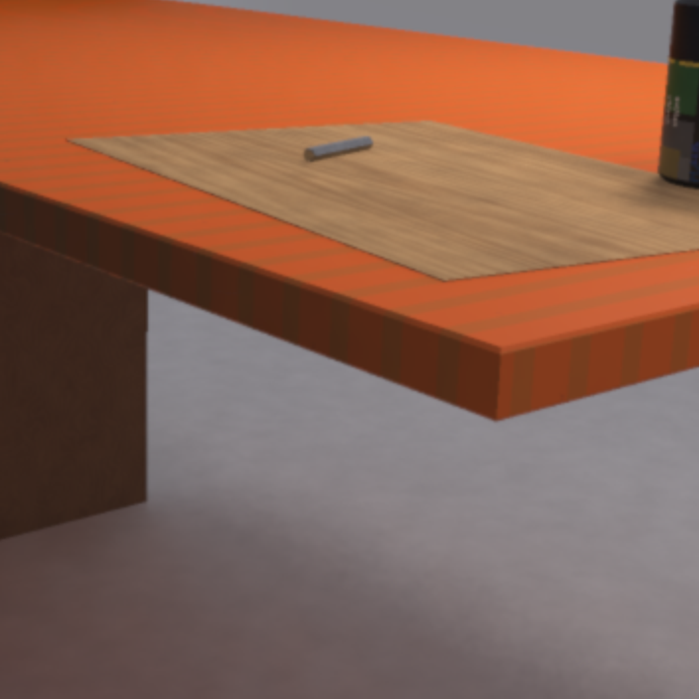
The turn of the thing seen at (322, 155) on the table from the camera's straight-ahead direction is 31°.
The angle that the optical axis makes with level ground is 16°.
